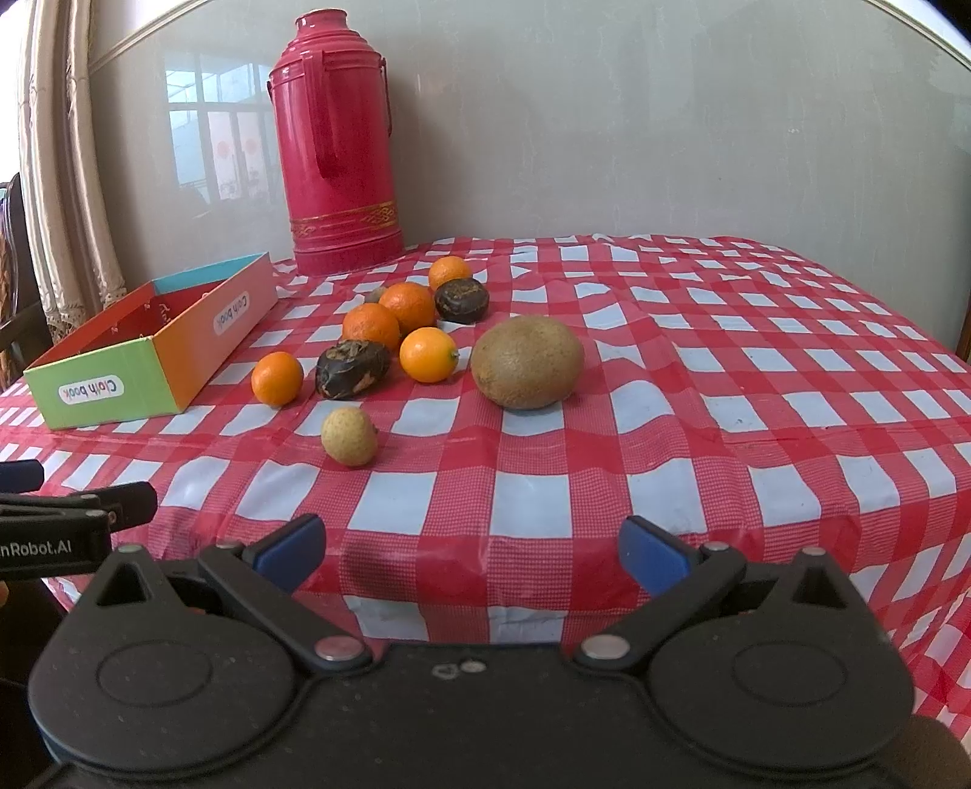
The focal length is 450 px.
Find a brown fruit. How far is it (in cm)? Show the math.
Pixel: (527, 363)
Edge pixels: (470, 362), (582, 362)
Size in the image = 582 - 470 = 112 px
True size: about 5.6 cm
Depth = focal length * true size / size in the image = 450 * 5.6 / 112 = 22.5 cm
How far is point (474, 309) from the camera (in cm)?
33.2
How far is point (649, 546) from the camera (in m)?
0.107
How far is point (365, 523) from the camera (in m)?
0.170
